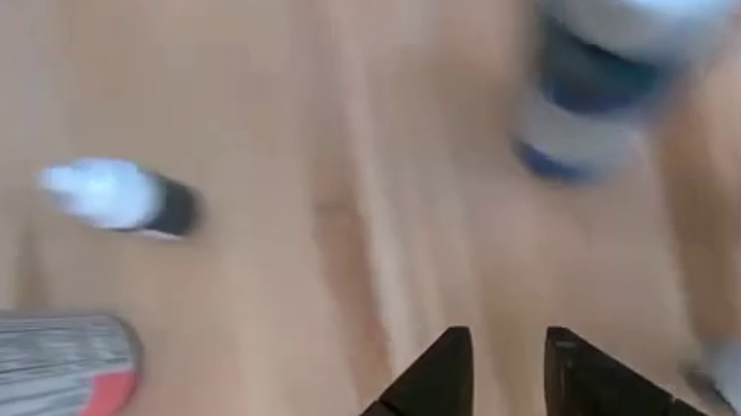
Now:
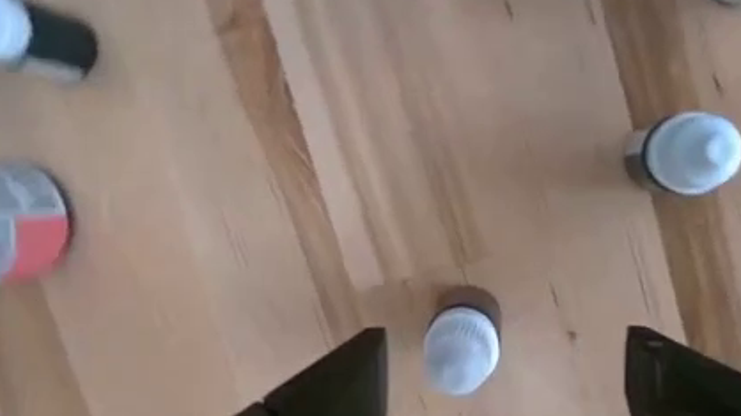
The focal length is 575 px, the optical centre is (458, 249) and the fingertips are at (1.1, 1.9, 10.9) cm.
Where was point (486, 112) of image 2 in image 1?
[554, 311]
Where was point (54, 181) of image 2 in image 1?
[127, 333]
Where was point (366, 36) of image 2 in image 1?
[453, 237]
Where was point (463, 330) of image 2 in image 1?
out of view
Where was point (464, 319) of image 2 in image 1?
out of view
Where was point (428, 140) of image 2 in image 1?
[499, 332]
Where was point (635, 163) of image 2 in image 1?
[698, 375]
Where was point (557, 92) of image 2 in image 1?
[625, 303]
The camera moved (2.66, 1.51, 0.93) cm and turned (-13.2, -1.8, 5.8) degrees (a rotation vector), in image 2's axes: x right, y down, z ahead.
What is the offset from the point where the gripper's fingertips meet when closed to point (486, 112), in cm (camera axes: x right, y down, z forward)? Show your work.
Match in image 1: (554, 311)
Lens distortion: small
Without the rotation = (554, 311) rotated by (13.2, 1.8, -5.8) degrees = (572, 167)
Parallax in x = 572 − 486 = 86 px
Pixels from centre = 572 − 458 = 114 px
Depth = (focal length × move right − pixels from centre × move ahead) / parallax = (575 × 2.66 − 114 × 0.93) / 86 = (1529.5 − 106.02) / 86 = 1423.48 / 86 = 16.6 cm
Right of the camera = (x − centre x) × depth / focal length = (486 − 458) × 16.6 / 575 = 0.8 cm
Down from the camera = (y − centre y) × depth / focal length = (112 − 249) × 16.6 / 575 = -4.0 cm
Offset = (right, down, depth) − fingertips = (0.8, -4.0, 16.6) − (1.1, 1.9, 10.9) = (-0.3, -5.9, 5.7) cm
Between the fingers? no
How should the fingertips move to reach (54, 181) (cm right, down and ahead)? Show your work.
Match in image 1: (127, 333)
Lens distortion: small
Without the rotation = (127, 333) rotated by (13.2, 1.8, -5.8) degrees = (158, 231)
Parallax in x = 158 − 54 = 104 px
Pixels from centre = 158 − 458 = -300 px
Depth = (focal length × move right − pixels from centre × move ahead) / parallax = (575 × 2.66 − (-300) × 0.93) / 104 = (1529.5 − (-279)) / 104 = 1808.5 / 104 = 17.4 cm
Right of the camera ≈ -12.4 cm
Down from the camera ≈ -2.1 cm
Offset = (right, down, depth) − fingertips = (-12.4, -2.1, 17.4) − (1.1, 1.9, 10.9) = (-13.5, -4.0, 6.5) cm
Between the fingers? no
